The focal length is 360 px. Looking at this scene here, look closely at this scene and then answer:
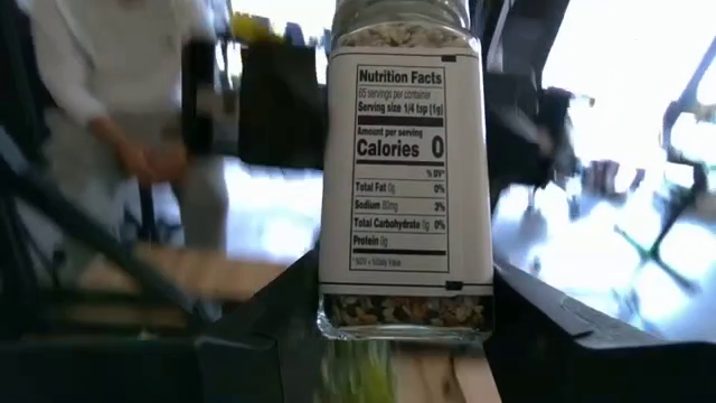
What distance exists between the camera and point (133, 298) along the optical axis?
1.579ft

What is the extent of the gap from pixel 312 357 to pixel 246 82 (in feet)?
0.375

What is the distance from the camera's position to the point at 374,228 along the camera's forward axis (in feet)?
0.278

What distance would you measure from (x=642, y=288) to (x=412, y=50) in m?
2.772

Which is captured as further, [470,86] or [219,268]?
[219,268]

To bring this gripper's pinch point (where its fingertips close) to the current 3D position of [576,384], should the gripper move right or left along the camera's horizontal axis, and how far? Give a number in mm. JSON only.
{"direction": "right", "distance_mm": 23}

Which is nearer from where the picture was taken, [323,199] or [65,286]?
[323,199]

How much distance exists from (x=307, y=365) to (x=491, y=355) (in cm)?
4.4

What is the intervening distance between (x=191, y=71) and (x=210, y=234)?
1.133 m

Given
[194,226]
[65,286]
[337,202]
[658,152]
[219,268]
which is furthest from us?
[658,152]

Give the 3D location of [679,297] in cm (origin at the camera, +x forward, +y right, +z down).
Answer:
(219.1, 192.4, 58.0)

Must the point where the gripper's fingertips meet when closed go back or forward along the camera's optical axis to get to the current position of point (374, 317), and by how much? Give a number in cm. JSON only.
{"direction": "back", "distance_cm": 2.8}

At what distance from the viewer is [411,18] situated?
9.8cm

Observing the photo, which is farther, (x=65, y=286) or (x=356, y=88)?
(x=65, y=286)

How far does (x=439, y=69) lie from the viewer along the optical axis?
0.309 ft

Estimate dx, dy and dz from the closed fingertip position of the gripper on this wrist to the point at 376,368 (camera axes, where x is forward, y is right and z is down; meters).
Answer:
(0.268, 0.002, 0.155)

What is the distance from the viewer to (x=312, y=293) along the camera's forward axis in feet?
0.263

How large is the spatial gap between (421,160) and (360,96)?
0.023 metres

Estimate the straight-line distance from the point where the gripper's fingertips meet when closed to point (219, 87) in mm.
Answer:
118

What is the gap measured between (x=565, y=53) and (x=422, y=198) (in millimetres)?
3244

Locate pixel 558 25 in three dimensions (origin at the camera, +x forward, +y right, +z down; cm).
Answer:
(266.7, 144.3, -131.5)

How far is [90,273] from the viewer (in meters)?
0.497

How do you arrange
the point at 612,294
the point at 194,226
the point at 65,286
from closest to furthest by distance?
the point at 65,286 → the point at 194,226 → the point at 612,294

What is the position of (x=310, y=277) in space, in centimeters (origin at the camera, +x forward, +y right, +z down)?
(8.5, -1.3, 1.8)

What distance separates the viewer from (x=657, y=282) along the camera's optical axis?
2.290 metres

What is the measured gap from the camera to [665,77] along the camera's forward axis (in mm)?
2783

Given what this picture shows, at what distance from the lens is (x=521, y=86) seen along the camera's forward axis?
152 mm
